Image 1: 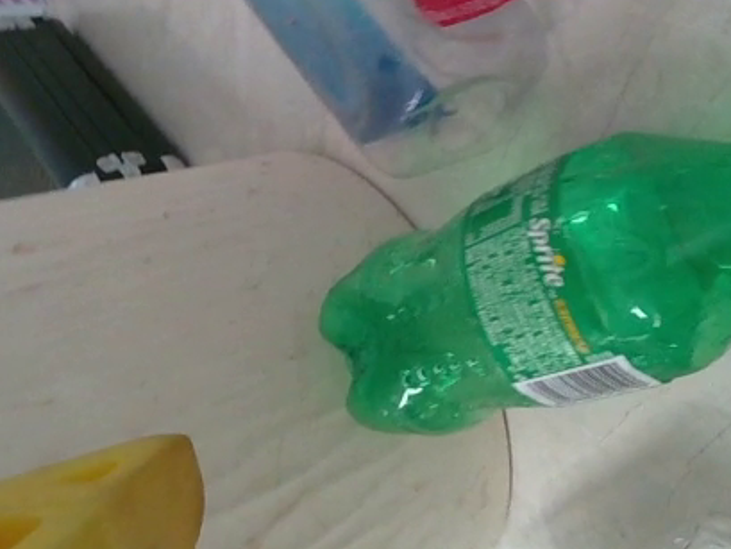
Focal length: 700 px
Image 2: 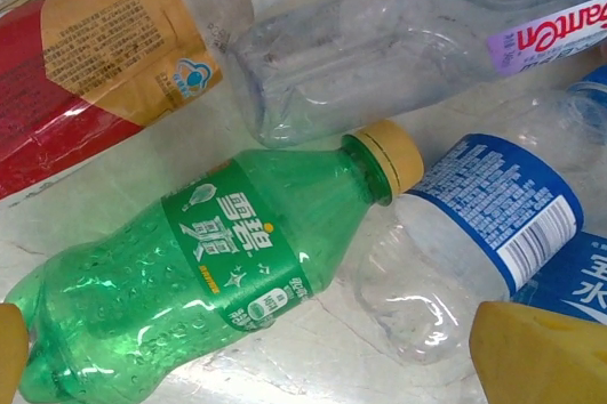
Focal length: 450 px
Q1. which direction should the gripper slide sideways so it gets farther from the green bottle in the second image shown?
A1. right

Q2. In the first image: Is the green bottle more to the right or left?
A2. right

